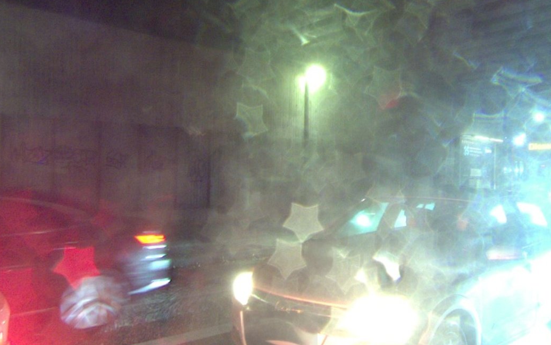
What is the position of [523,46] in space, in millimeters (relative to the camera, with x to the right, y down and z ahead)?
(7242, -3553, 16030)

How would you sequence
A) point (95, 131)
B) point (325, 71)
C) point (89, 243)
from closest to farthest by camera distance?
1. point (89, 243)
2. point (95, 131)
3. point (325, 71)

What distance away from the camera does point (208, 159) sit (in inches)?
551

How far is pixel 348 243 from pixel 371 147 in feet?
49.5

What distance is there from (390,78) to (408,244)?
56.9 feet

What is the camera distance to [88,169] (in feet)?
37.8

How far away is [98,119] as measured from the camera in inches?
462

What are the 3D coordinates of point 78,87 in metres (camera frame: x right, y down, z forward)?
(-4.32, -1.80, 11.37)

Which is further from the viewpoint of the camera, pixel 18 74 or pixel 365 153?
pixel 365 153

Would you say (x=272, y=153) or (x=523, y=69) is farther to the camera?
(x=523, y=69)

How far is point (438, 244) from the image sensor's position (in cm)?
531

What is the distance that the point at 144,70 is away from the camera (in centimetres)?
1260

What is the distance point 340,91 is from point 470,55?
166 inches

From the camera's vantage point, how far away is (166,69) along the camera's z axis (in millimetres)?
13078

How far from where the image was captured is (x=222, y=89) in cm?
1428

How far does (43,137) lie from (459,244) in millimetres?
9215

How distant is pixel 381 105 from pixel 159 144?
9763 mm

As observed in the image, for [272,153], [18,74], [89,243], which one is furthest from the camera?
[272,153]

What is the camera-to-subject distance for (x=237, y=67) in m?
14.7

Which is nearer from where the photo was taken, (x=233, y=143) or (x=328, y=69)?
(x=233, y=143)

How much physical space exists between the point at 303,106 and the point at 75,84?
751 centimetres

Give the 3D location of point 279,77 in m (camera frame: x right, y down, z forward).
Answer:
(0.11, -2.72, 15.90)

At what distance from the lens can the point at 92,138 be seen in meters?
11.6
